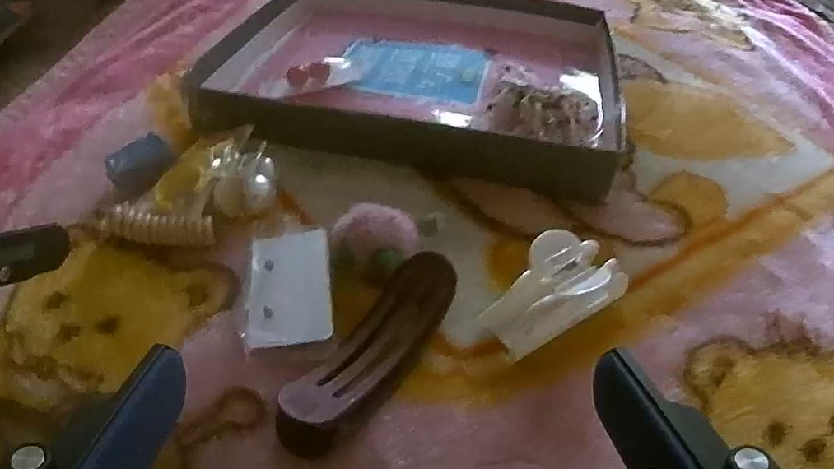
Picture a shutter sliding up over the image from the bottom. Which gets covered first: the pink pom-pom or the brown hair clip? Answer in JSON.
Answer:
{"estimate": "the brown hair clip"}
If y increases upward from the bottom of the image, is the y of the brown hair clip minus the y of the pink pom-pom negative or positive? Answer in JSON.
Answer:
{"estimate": "negative"}
